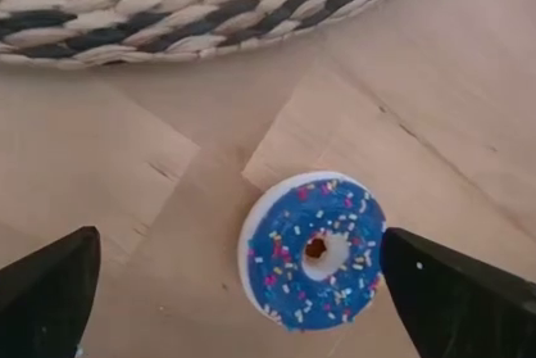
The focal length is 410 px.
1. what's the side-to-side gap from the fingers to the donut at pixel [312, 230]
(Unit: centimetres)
right by 2
